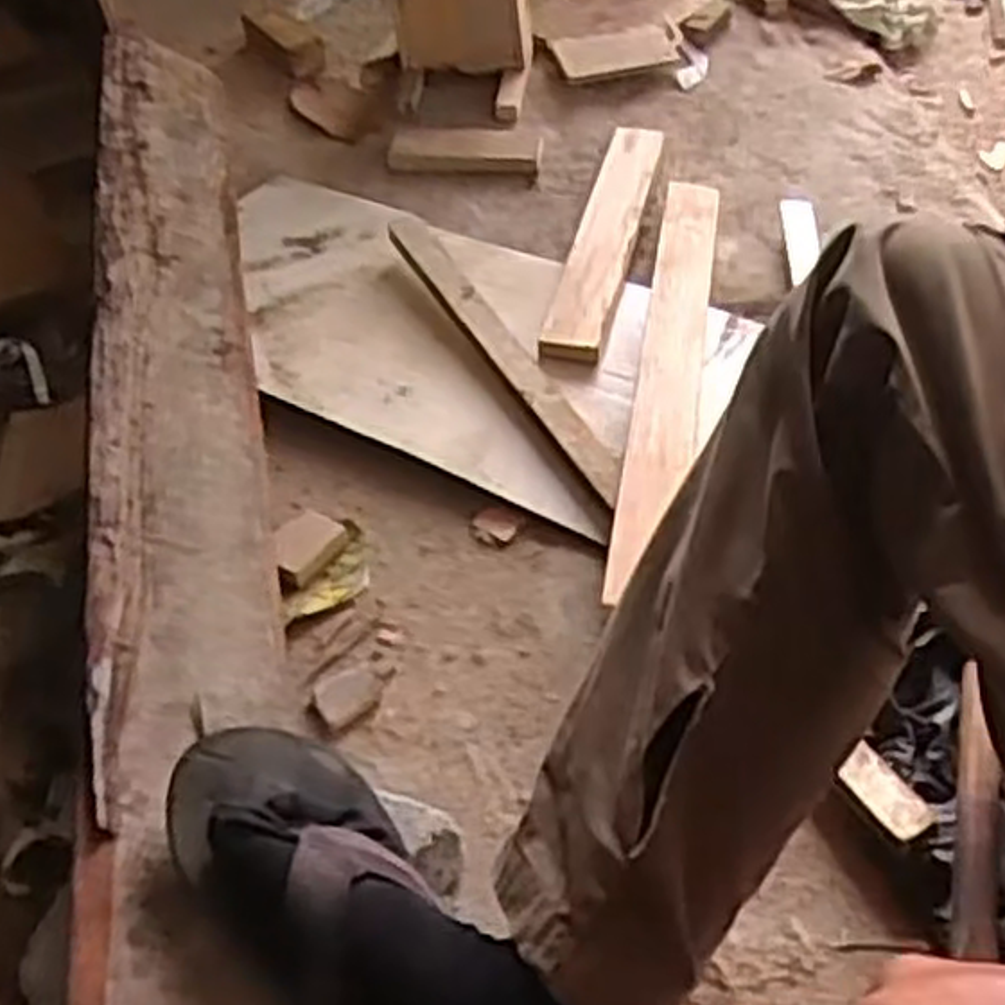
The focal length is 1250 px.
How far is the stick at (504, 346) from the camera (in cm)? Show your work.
Endpoints: (396, 217), (616, 491)
Real size ≈ 29.6 cm
Size in pixels = √((616 − 396)² + (491 − 217)²) = 351 px
Distance = focal length × real size / size in pixels = 1250 × 29.6 / 351 = 105.4 cm
